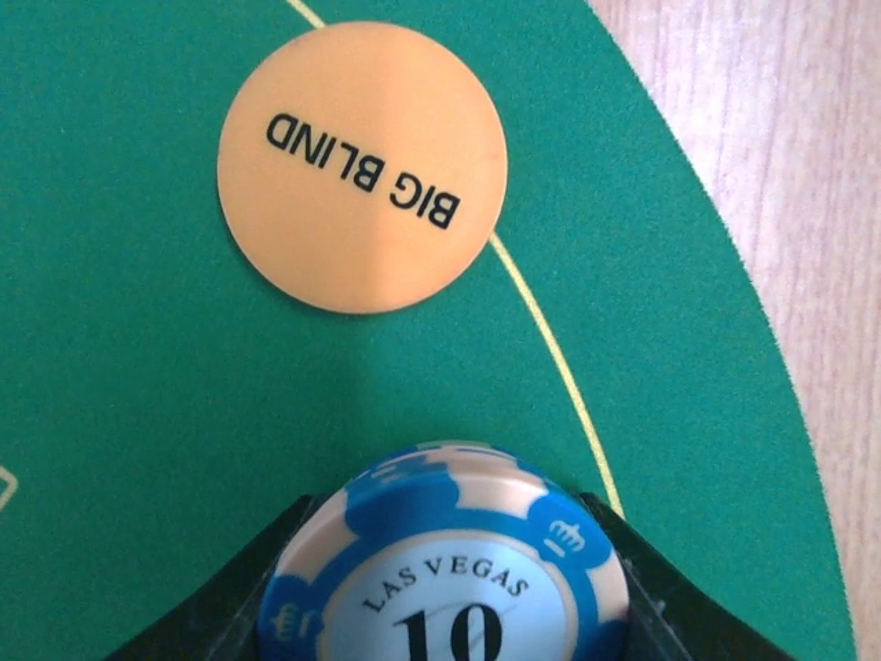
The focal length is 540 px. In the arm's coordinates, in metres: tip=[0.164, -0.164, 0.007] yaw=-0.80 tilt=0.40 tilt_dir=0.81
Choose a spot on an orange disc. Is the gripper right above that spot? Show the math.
Orange disc: at (362, 159)
Spot straight below the gripper: (443, 529)
Error right in the picture ≈ -0.013 m
Error up in the picture ≈ 0.064 m
Picture right, in the arm's axes = (cos(yaw), sin(yaw)) = (cos(-0.80), sin(-0.80)) = (0.697, -0.717)
Picture up, in the arm's axes = (-sin(yaw), cos(yaw)) = (0.717, 0.697)
Move = error right × picture right + error up × picture up = -0.013 × (0.697, -0.717) + 0.064 × (0.717, 0.697) = (0.037, 0.054) m
New position = tip + move = (0.164, -0.164) + (0.037, 0.054) = (0.201, -0.110) m
Length of the move = √(0.037² + 0.054²) = 0.065 m
Lined up (within 0.02 m)? 0.065 ≥ 0.02, so no
